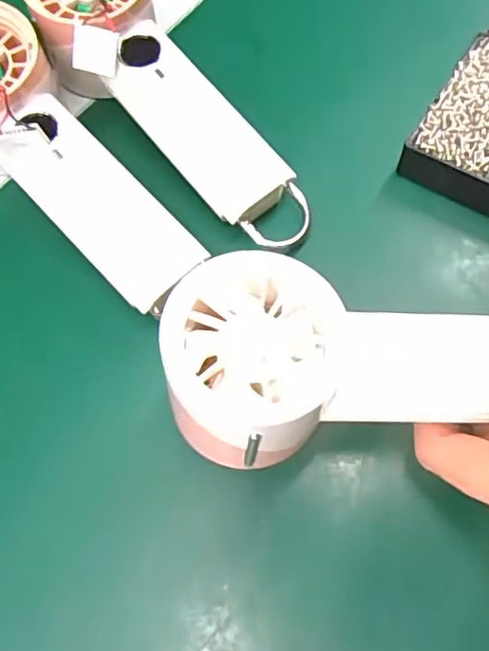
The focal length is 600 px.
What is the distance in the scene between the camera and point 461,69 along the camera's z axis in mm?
288

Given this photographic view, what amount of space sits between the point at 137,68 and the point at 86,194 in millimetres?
69

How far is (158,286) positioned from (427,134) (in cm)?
14.7

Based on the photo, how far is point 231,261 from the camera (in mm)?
212

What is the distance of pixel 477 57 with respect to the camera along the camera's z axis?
0.951ft

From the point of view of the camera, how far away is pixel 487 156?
0.280m

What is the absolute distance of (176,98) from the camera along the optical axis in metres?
0.287

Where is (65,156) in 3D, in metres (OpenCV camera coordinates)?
(-0.083, -0.079, 0.274)

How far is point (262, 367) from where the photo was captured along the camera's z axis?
20.8 centimetres

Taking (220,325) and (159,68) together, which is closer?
(220,325)

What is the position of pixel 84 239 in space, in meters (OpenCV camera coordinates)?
(-0.073, -0.040, 0.274)

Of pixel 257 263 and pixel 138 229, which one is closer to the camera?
pixel 257 263

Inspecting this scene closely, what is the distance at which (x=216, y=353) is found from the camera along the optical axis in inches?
8.11

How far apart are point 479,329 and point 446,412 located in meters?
0.035

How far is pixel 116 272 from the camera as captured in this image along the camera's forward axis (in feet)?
0.883

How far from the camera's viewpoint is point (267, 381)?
0.677ft

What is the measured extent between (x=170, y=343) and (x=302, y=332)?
47mm

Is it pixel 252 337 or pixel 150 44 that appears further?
pixel 150 44

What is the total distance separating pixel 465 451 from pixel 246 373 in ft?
0.270

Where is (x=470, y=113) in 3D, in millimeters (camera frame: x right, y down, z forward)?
(111, -105, 283)

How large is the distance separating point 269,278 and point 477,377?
0.086 meters
